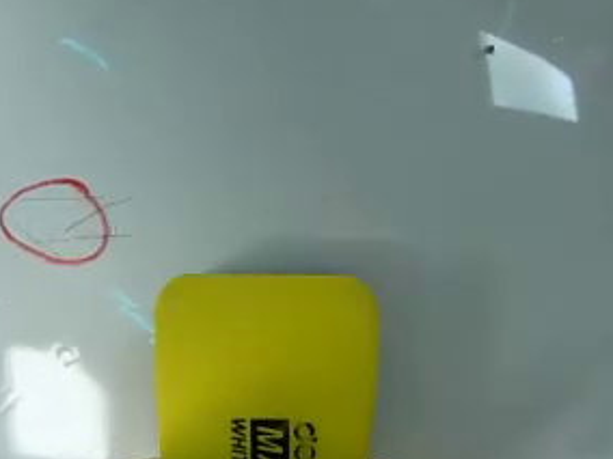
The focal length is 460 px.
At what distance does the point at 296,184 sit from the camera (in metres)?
0.13

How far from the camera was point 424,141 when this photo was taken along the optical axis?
0.13 metres

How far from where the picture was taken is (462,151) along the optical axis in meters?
0.13

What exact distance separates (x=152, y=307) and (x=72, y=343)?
2.8cm

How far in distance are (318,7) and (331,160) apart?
55mm

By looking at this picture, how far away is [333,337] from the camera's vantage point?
3.38 inches

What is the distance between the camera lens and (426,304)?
0.411ft

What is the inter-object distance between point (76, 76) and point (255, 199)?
2.93 inches

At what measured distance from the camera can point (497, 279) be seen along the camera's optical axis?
12.8 centimetres

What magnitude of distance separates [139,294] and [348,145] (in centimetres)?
7.4

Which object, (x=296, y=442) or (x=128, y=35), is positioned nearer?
(x=296, y=442)

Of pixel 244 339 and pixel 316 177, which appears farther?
pixel 316 177

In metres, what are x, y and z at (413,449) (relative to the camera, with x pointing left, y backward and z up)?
(-0.032, -0.119, -0.063)

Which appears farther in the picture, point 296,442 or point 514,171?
point 514,171

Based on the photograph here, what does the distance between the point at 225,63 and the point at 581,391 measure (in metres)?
0.16

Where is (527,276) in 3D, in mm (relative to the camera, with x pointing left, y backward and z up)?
(-69, -129, -13)

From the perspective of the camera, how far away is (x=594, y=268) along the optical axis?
13.1cm

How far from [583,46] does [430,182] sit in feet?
0.31

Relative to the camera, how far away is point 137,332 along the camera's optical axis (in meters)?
0.12

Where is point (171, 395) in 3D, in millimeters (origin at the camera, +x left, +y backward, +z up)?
(26, -81, -32)

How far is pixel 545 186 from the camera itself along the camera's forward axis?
134mm
